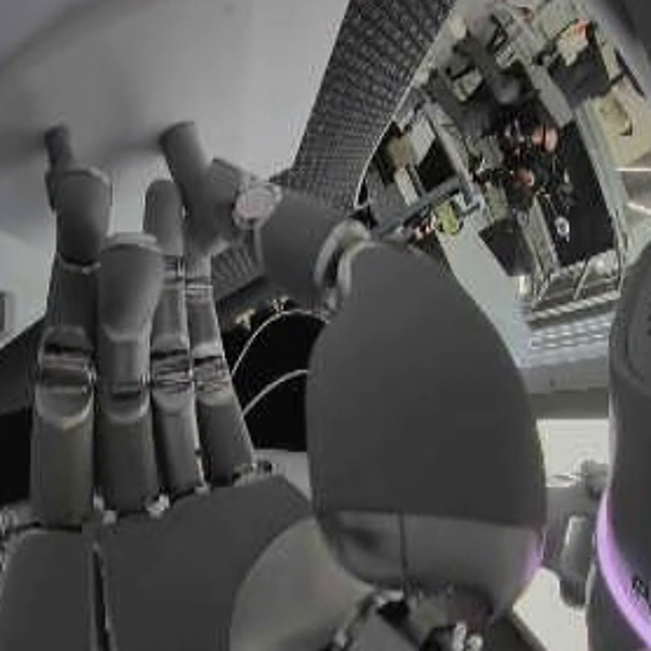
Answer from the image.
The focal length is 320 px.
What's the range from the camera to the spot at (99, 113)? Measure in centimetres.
around 7.5 centimetres
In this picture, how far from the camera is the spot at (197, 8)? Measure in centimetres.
around 6.9 centimetres
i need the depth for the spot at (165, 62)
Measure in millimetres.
around 77 millimetres
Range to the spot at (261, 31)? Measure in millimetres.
around 94 millimetres
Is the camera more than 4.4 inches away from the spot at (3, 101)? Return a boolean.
false
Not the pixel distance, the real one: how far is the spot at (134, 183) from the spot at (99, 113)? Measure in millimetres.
around 48 millimetres
